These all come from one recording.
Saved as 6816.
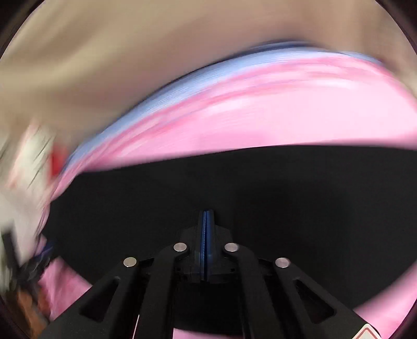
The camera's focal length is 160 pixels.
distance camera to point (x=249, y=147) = 6.9 in.
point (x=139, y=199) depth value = 6.4 in.
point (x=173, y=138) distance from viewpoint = 9.0 in.
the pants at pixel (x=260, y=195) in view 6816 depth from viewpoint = 5.0 in.
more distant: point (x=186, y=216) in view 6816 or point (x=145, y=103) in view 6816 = Point (x=145, y=103) in view 6816.
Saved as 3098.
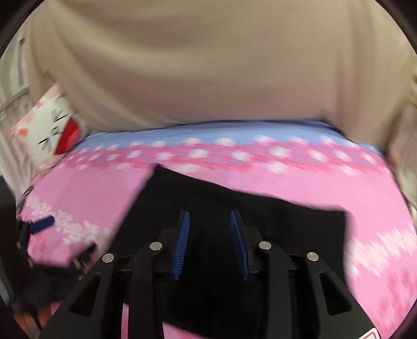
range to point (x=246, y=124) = 18.3 in.
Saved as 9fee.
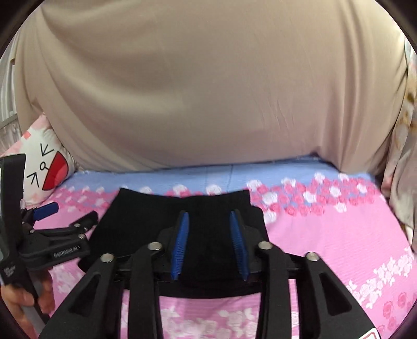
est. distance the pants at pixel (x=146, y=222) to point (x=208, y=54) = 13.5 in.
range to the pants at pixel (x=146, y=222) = 12.0 in.
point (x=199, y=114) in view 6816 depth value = 9.7 in.
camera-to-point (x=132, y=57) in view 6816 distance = 9.5 in.
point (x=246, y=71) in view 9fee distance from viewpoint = 9.7 in.
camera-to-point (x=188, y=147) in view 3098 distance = 17.1 in.
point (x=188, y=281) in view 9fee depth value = 7.8 in.
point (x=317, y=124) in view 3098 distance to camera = 16.5 in.
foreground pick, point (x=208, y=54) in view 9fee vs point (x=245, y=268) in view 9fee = Point (x=245, y=268) in view 9fee.
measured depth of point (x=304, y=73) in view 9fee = 9.2 in.
